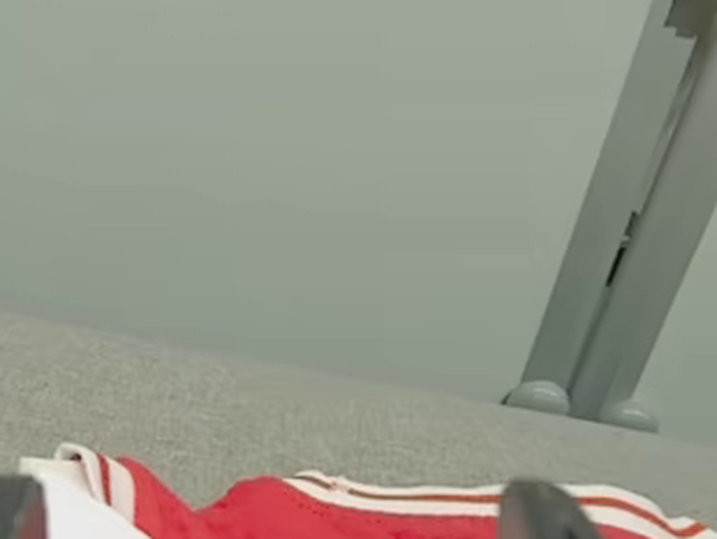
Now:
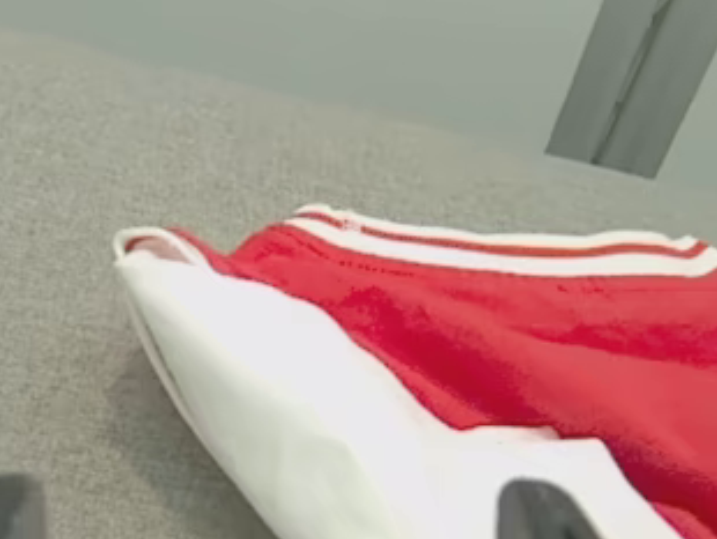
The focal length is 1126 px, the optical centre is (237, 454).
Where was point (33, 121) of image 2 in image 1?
[23, 450]
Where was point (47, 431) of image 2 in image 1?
out of view
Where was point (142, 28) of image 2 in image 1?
[124, 264]
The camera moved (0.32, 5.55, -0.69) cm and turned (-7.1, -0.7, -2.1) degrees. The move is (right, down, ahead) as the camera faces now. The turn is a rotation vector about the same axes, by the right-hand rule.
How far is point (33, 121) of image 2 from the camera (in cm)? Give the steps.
Same point in image 1: (23, 450)
Lens distortion: small
Corrected for the turn = (23, 450) rotated by (7.1, 0.7, 2.1) degrees = (38, 302)
Shift in y = 302 - 121 = 181 px
Pixels from centre = 302 - 454 = -152 px
Depth = (focal length · move down - pixels from centre · move ahead) / shift = (1126 · 5.55 - (-152) · (-0.69)) / 181 = (6249.3 - 104.88) / 181 = 6144.42 / 181 = 33.9 cm
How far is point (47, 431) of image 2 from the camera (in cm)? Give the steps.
Same point in image 1: out of view, so can't triangulate
Depth by eye ≈ 23.0 cm
